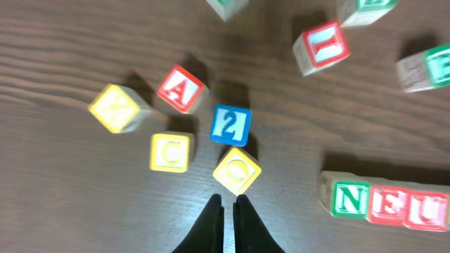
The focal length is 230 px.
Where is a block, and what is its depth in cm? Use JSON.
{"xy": [320, 49], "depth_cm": 17.8}
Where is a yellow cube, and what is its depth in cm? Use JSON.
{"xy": [238, 169], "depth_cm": 18.6}
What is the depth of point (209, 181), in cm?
21.8
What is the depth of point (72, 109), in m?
0.221
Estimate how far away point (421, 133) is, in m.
0.207
